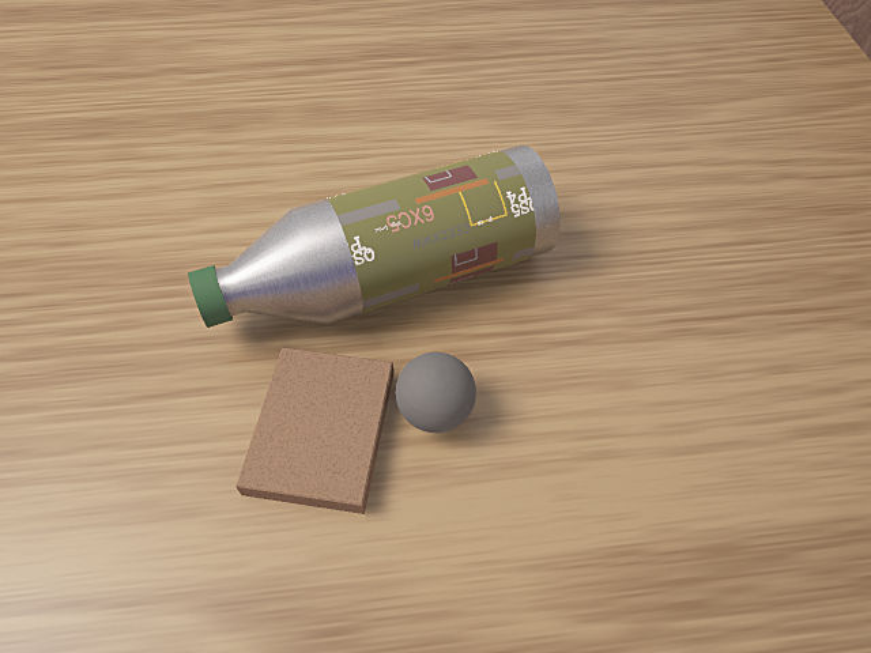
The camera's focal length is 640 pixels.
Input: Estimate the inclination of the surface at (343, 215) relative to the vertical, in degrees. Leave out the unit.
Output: 88
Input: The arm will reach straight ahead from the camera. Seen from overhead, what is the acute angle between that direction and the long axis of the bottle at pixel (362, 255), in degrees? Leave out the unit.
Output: 66
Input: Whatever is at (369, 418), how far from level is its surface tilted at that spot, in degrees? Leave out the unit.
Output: 0
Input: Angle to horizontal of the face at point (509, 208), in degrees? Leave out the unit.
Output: 42
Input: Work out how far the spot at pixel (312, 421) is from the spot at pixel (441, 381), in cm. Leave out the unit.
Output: 6.8
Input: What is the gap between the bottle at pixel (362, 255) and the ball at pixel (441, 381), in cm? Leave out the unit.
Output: 3.9
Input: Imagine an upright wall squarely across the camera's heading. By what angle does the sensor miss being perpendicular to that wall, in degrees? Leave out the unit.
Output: 34
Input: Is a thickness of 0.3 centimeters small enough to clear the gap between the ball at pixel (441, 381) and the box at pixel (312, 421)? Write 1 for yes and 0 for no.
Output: 1
